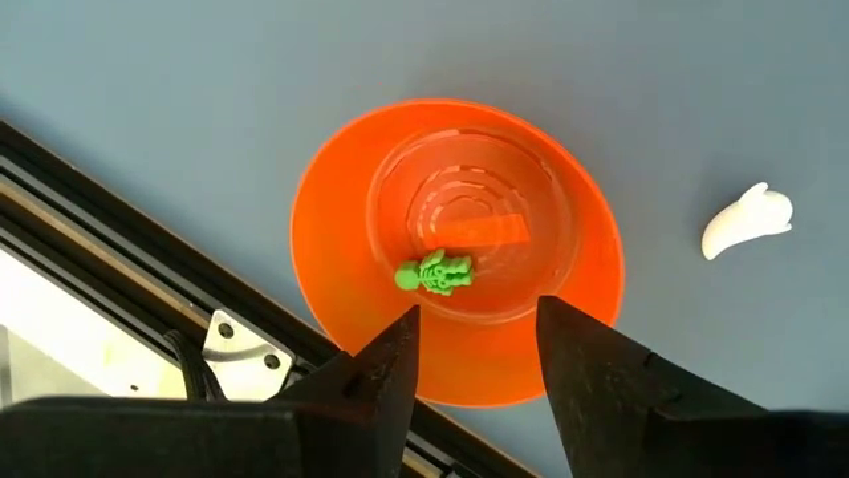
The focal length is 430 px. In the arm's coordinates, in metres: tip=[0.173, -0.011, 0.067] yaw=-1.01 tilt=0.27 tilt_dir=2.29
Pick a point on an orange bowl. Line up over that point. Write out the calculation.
Orange bowl: at (457, 246)
Spot straight below the gripper: (503, 219)
Offset right in the picture ≈ -0.019 m
Offset up in the picture ≈ -0.015 m
Picture right, in the arm's axes = (cos(yaw), sin(yaw)) = (cos(-1.01), sin(-1.01)) = (0.532, -0.847)
Picture up, in the arm's axes = (-sin(yaw), cos(yaw)) = (0.847, 0.532)
Move = offset right * picture right + offset up * picture up = -0.019 * (0.532, -0.847) + (-0.015) * (0.847, 0.532) = (-0.023, 0.008) m
Target = tip + move = (0.173, -0.011) + (-0.023, 0.008) = (0.150, -0.003) m
Distance to move = sqrt((-0.023)^2 + 0.008^2) = 0.024 m
Lined up before the move (within 0.02 m)? 0.024 >= 0.02, so no
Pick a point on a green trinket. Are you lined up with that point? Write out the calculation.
Green trinket: at (434, 274)
Spot straight below the gripper: (503, 219)
Offset right in the picture ≈ -0.027 m
Offset up in the picture ≈ -0.024 m
Picture right, in the arm's axes = (cos(yaw), sin(yaw)) = (cos(-1.01), sin(-1.01)) = (0.532, -0.847)
Picture up, in the arm's axes = (-sin(yaw), cos(yaw)) = (0.847, 0.532)
Move = offset right * picture right + offset up * picture up = -0.027 * (0.532, -0.847) + (-0.024) * (0.847, 0.532) = (-0.035, 0.010) m
Target = tip + move = (0.173, -0.011) + (-0.035, 0.010) = (0.138, -0.001) m
Distance to move = sqrt((-0.035)^2 + 0.010^2) = 0.036 m
Lined up (within 0.02 m)? 0.036 >= 0.02, so no
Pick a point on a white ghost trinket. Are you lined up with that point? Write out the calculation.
White ghost trinket: at (746, 222)
Spot straight below the gripper: (503, 219)
Offset right in the picture ≈ 0.085 m
Offset up in the picture ≈ 0.008 m
Picture right, in the arm's axes = (cos(yaw), sin(yaw)) = (cos(-1.01), sin(-1.01)) = (0.532, -0.847)
Picture up, in the arm's axes = (-sin(yaw), cos(yaw)) = (0.847, 0.532)
Move = offset right * picture right + offset up * picture up = 0.085 * (0.532, -0.847) + 0.008 * (0.847, 0.532) = (0.052, -0.068) m
Target = tip + move = (0.173, -0.011) + (0.052, -0.068) = (0.225, -0.079) m
Distance to move = sqrt(0.052^2 + (-0.068)^2) = 0.086 m
Lined up (within 0.02 m)? 0.086 >= 0.02, so no
